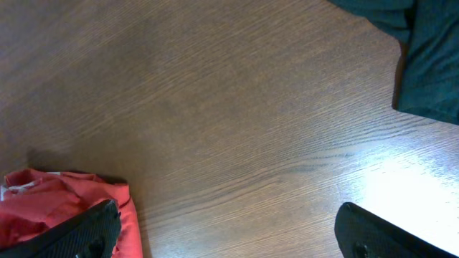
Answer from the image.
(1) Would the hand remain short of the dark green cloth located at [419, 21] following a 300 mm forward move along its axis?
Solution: no
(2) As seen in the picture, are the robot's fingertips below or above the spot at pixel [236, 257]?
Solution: above
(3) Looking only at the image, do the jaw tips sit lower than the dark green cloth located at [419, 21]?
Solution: yes
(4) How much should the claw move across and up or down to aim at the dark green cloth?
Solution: right by 201 mm; up by 73 mm
